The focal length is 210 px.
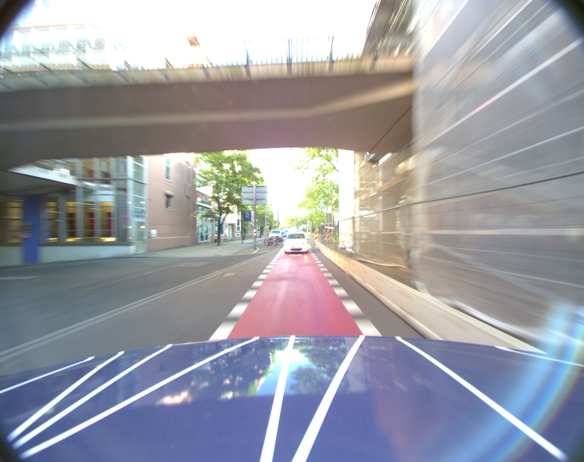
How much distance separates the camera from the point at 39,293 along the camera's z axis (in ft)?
19.5

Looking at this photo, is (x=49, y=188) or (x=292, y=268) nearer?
(x=292, y=268)

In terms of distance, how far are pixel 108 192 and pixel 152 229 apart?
393 centimetres

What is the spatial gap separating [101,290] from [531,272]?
11545mm

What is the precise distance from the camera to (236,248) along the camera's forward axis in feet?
62.4

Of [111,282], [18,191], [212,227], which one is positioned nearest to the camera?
[111,282]

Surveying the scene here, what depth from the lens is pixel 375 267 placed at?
863cm

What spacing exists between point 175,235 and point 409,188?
18884mm

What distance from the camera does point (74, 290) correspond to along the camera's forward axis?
20.7ft

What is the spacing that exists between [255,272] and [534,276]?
818cm

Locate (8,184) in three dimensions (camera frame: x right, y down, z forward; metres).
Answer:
(-15.56, -2.66, 11.23)

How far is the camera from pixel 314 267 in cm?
910

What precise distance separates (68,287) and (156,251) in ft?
32.6

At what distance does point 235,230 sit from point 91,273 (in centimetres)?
2588

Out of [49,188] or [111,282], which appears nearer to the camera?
[111,282]

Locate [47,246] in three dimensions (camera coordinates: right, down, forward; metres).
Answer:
(-16.27, 0.85, 13.60)

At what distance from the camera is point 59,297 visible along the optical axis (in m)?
5.68

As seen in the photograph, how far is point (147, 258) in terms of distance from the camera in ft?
43.2

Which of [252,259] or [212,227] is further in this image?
[212,227]

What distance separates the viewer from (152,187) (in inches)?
621

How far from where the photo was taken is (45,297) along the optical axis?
5.60 m

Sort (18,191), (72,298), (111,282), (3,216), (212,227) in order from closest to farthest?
(72,298), (111,282), (18,191), (3,216), (212,227)

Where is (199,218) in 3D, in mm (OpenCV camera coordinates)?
(-10608, -1684, 23329)
